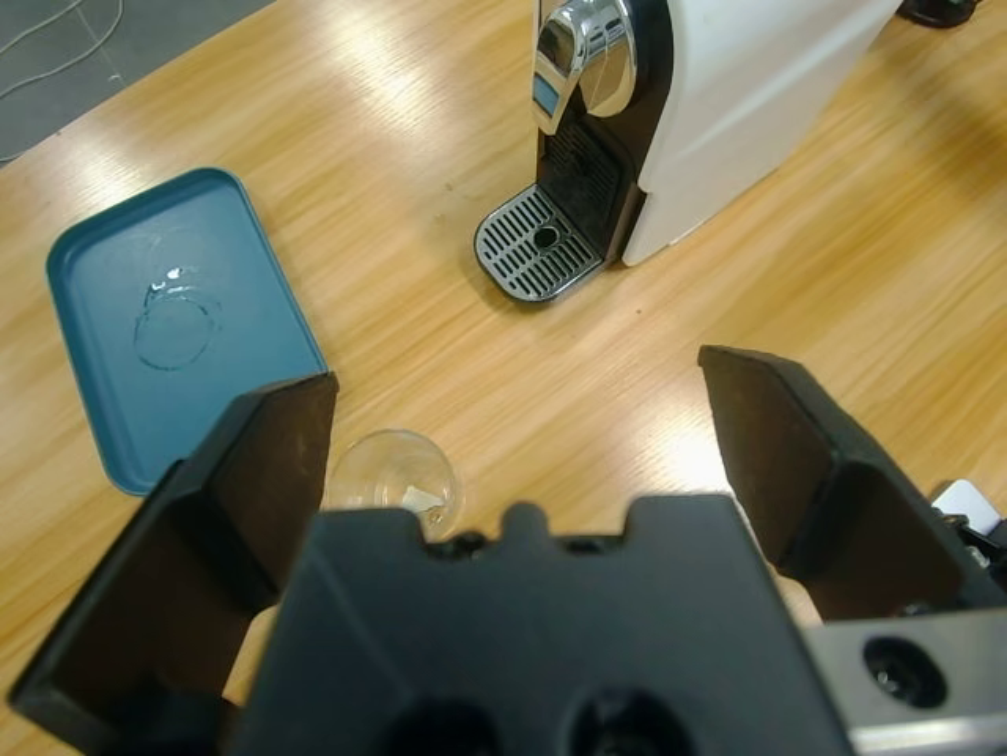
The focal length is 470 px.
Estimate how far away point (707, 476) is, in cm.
34.3
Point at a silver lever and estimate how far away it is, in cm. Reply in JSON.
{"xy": [586, 48], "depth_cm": 19.9}
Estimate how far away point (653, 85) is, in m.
0.214
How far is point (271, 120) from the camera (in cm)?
40.3
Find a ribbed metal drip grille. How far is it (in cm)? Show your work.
Position in the image: (529, 248)
Opposite edges: (495, 211), (567, 287)
Size in pixels = sqrt((567 - 495)**2 + (287 - 211)**2) = 105 px
True size ~ 8.1 cm
Distance = focal length * true size / size in pixels = 470 * 8.1 / 105 = 36.3 cm
